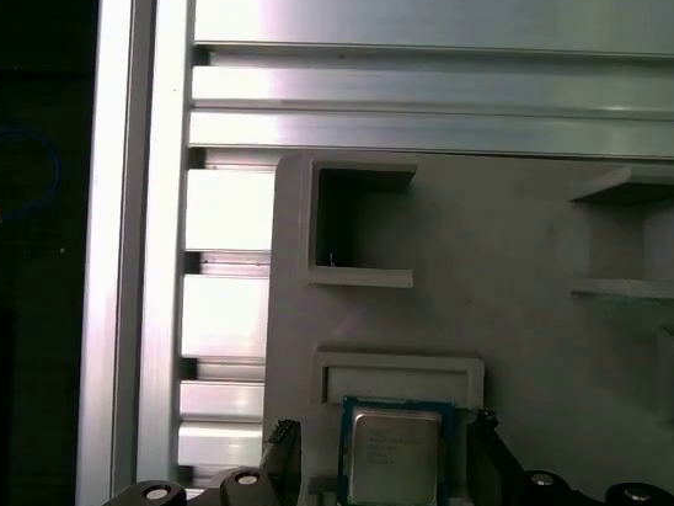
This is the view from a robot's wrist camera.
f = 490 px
### What's the camera depth reading for the cpu located at (392, 453)?
6.3 in

### Judging from the image, how far is point (502, 486) from point (37, 454)?
47.9 in

### Give me the depth of point (448, 459).
6.5 in

### What's the camera depth reading for the grey moulded tray located at (517, 253)?
6.9 in

### Along the viewing direction, how far away is point (467, 267)?
6.9 in

### how far away is point (342, 441) from the camera in this shot
6.5 in

### Find the distance between point (37, 454) and the camera.
41.4 in

### What is the distance between the camera and point (502, 486)?
4.3 in

